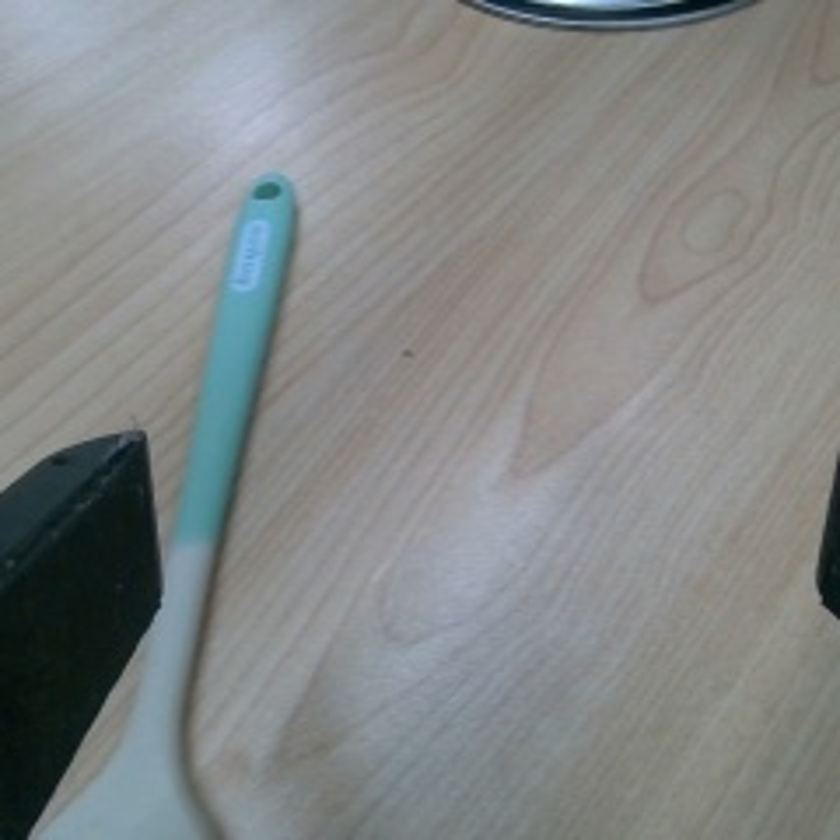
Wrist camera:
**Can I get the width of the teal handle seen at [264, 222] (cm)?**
about 1.3 centimeters

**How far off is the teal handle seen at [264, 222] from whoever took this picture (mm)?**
about 194 millimeters

